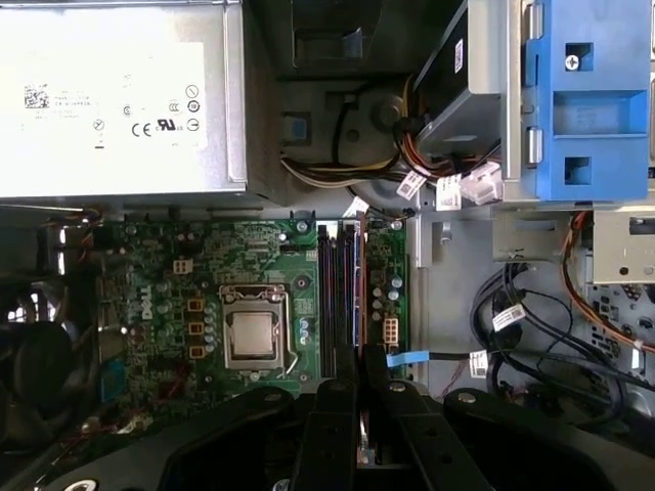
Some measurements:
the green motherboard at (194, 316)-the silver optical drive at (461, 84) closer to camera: The silver optical drive.
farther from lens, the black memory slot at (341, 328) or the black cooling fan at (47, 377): The black memory slot.
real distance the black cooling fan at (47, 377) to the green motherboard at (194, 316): 0.109 meters.
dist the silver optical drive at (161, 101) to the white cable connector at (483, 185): 0.148 meters.
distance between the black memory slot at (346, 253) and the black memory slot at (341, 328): 0.058 meters.
